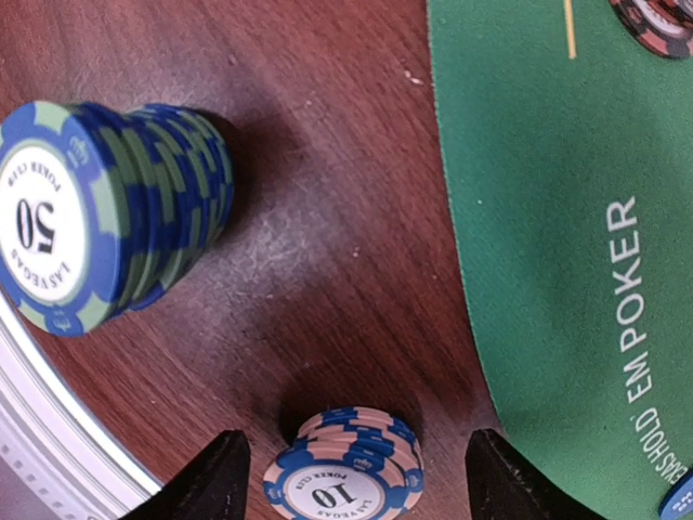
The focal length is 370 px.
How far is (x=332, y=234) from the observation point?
0.285ft

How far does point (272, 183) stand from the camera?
0.277ft

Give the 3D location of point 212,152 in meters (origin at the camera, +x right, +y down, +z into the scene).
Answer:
(-0.030, -0.023, 0.073)

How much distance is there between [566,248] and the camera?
82 millimetres

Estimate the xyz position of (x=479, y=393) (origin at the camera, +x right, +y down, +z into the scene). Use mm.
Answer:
(37, 39, 97)

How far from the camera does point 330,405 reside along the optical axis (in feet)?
0.330

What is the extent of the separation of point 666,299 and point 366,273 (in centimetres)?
9.4

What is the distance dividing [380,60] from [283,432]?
107 millimetres

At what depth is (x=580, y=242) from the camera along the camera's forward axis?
8.1 cm

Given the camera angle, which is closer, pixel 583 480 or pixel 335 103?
pixel 335 103

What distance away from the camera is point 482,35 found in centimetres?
7.0

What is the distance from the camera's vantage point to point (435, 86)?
0.244 ft

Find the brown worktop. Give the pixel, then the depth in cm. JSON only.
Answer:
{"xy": [325, 163], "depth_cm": 8.3}

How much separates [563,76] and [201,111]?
0.089m

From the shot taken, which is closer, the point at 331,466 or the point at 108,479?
the point at 331,466

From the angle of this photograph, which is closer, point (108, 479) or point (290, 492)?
point (290, 492)

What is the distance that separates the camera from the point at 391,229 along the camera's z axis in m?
0.086

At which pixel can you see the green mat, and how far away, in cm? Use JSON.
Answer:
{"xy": [541, 218], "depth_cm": 8.1}

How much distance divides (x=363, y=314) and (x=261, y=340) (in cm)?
2.9
